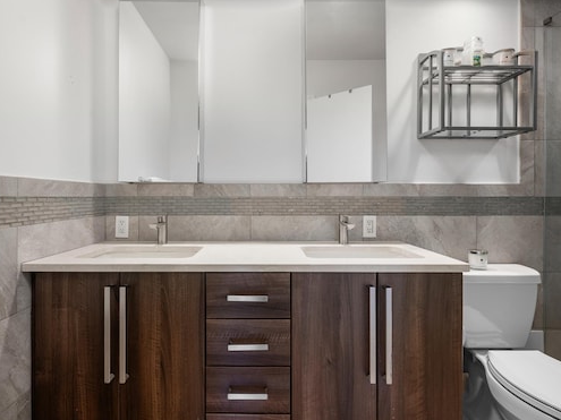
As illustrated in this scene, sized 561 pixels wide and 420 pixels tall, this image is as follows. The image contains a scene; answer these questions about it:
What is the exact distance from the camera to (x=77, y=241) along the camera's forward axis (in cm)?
150

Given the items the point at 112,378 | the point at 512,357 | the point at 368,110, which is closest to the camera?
the point at 112,378

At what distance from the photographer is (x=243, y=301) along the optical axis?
1.20 m

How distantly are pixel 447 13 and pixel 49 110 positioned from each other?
1.99 m

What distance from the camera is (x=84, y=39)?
5.05 feet

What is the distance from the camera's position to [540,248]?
186 centimetres

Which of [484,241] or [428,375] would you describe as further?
[484,241]

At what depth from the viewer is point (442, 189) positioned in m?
1.83

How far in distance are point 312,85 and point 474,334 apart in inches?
54.8

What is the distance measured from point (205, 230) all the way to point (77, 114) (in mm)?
815

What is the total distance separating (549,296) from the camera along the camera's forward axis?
6.05 ft

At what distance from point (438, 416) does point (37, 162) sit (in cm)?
172

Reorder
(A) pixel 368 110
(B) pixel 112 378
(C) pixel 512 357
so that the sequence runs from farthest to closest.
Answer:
(A) pixel 368 110, (C) pixel 512 357, (B) pixel 112 378

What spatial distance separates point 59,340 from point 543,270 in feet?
7.41

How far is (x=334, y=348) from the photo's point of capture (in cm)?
121

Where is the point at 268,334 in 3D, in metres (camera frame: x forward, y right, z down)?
(1.21, -0.05, 0.44)

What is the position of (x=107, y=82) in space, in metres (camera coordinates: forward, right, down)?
(1.72, -0.92, -0.68)

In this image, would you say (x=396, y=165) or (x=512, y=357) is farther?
(x=396, y=165)

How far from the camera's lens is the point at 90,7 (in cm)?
158

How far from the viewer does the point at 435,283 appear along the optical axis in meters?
1.22

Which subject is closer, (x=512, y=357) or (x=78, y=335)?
(x=78, y=335)

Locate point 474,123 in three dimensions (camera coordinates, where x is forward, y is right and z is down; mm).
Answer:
(1840, 1020, -459)

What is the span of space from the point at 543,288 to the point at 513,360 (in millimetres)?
642
